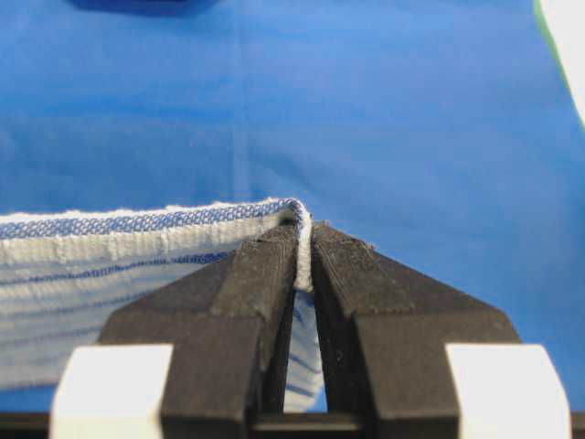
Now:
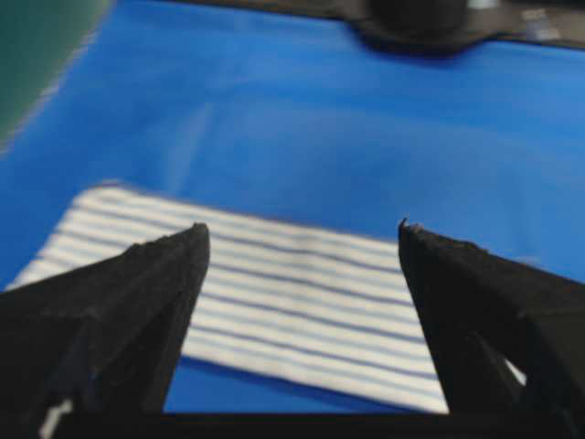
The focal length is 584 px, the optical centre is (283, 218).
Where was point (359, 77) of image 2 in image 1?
[27, 58]
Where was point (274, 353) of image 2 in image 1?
out of view
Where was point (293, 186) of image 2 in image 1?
out of view
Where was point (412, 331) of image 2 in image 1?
out of view
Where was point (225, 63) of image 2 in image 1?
out of view
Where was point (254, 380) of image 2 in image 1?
out of view
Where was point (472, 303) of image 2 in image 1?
on the gripper
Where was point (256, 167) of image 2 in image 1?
out of view
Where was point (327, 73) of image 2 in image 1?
out of view
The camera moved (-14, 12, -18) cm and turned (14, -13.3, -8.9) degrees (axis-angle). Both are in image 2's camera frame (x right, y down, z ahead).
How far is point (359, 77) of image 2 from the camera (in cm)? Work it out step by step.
Same point in image 1: (27, 58)
Lens distortion: small
Corrected for the turn = (27, 58) rotated by (-14, 13.3, 8.9) degrees = (197, 186)
Parallax in x = 197 - 359 = -162 px
Pixels from centre = 197 - 283 = -86 px
Depth = (focal length * move right - pixels from centre * move ahead) / parallax = (584 * (-14) - (-86) * (-18)) / (-162) = (-8176 - 1548) / (-162) = -9724 / (-162) = 60.0 cm
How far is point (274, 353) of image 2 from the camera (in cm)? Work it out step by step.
Same point in image 1: out of view, so can't triangulate
Estimated depth ≈ 38.2 cm
